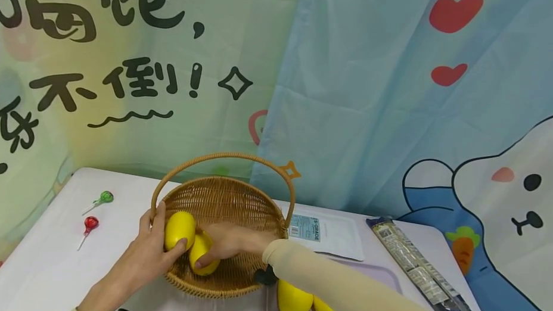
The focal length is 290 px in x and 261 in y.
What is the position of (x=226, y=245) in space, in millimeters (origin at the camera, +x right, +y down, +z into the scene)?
(-80, 159, 453)

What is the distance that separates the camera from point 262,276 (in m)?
0.451

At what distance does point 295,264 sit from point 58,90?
551 mm

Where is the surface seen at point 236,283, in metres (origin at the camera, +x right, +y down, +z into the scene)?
(-0.079, 0.280, 0.555)

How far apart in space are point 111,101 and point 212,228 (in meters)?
0.383

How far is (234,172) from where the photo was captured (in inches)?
31.39

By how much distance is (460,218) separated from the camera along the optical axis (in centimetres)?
78.7

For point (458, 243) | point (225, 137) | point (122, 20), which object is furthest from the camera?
point (458, 243)

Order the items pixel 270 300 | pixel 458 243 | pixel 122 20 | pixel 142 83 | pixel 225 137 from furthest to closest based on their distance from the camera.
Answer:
pixel 458 243, pixel 225 137, pixel 142 83, pixel 270 300, pixel 122 20

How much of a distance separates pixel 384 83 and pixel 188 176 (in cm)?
51.0

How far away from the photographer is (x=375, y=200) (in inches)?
34.19

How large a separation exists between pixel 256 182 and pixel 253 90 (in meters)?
0.299

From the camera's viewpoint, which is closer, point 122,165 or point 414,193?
point 122,165

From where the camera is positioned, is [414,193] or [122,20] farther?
[414,193]

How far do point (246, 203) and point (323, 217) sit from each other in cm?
21.7

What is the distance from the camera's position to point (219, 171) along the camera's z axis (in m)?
0.785

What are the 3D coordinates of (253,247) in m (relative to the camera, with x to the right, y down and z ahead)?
(-0.035, 0.154, 0.435)

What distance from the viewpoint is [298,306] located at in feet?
1.749

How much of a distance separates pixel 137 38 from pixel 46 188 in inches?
15.69

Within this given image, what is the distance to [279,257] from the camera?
41.2cm

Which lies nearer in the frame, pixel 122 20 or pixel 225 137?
pixel 122 20

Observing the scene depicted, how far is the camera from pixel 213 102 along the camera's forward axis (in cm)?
63.9

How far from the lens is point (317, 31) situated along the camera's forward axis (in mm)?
527
